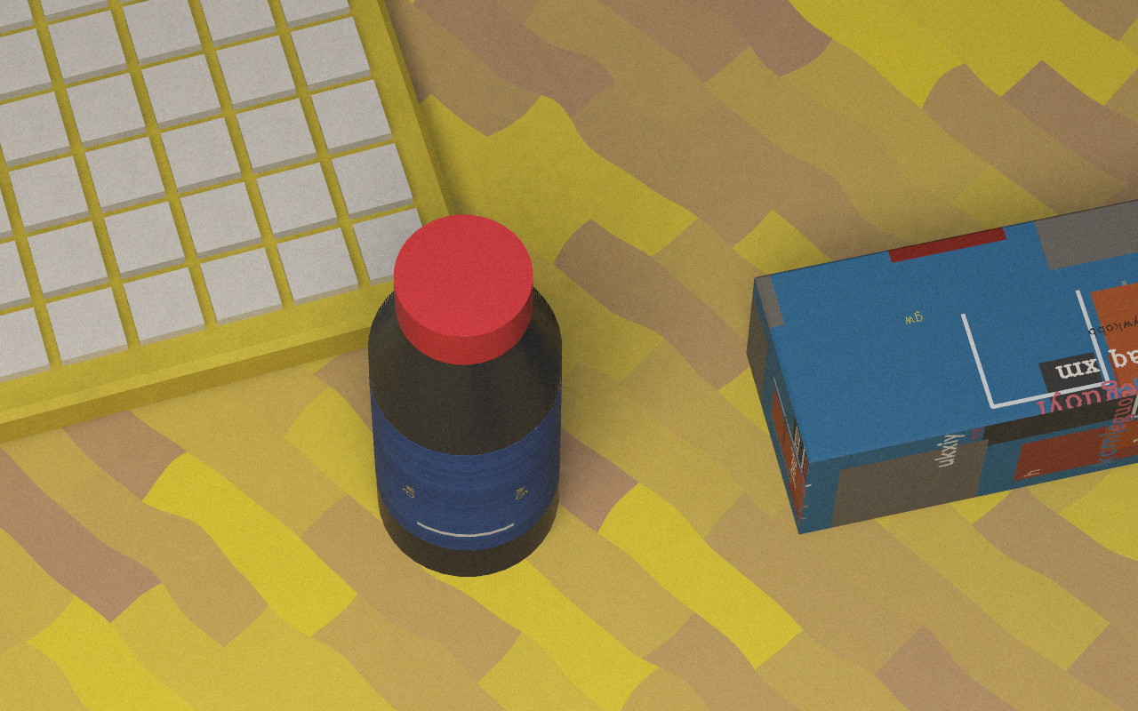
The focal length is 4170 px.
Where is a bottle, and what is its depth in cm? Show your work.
Location: (466, 400)
Edge pixels: (370, 395), (561, 395)
Apparent size = 561 - 370 = 191 px
True size: about 4.3 cm
Distance from the camera = focal length * true size / apparent size = 4170 * 4.3 / 191 = 93.9 cm
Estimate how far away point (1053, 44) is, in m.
1.05
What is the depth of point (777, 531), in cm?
98.9
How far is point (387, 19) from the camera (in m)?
1.04
